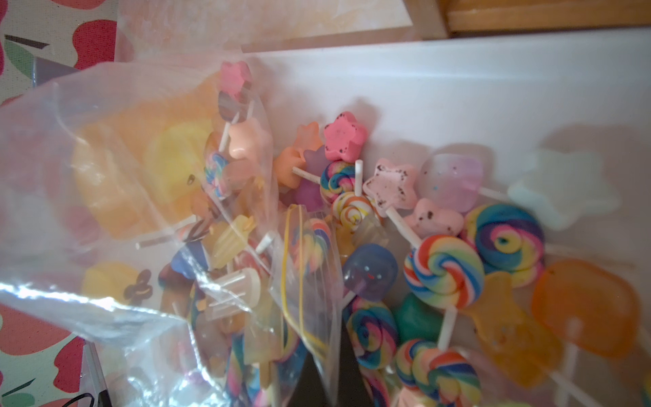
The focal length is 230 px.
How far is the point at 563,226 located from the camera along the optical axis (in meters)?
0.07

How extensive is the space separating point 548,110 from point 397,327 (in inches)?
3.56

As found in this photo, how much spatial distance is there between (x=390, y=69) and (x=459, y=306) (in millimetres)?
99

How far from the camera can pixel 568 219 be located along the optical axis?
0.07 m

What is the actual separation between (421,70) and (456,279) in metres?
0.08

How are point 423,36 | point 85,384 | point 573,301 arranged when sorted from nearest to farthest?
point 573,301 → point 423,36 → point 85,384

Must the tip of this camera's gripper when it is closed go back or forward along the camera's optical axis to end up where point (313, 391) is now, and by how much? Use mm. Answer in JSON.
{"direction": "back", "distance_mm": 35}

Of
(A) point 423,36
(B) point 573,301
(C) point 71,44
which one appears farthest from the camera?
(C) point 71,44

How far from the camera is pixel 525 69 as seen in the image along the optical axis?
8.1 cm

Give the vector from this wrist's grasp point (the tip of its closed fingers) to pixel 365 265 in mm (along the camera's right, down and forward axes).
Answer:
(15, -25, -3)

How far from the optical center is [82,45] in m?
0.44

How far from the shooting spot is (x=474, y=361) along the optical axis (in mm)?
80

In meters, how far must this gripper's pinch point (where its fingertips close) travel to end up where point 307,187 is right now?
0.07

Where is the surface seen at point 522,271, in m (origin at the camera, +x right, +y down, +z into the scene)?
(0.063, 0.023, 0.074)

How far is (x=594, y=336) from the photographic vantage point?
0.07 metres

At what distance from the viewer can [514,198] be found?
0.08 m

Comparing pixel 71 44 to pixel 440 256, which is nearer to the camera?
pixel 440 256

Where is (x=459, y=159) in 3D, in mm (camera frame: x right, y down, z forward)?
(51, -13, 87)

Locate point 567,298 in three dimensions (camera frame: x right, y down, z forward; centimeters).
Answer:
(7.2, 2.8, 6.8)

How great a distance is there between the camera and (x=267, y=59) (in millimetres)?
166

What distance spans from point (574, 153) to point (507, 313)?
0.166 feet

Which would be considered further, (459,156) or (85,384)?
(85,384)

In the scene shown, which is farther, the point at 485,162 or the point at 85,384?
the point at 85,384

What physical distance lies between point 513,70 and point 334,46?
0.09 metres

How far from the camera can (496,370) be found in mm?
76

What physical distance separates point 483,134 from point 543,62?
0.03m

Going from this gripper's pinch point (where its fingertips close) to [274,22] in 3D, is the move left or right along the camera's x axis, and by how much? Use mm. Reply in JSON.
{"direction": "left", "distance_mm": 39}
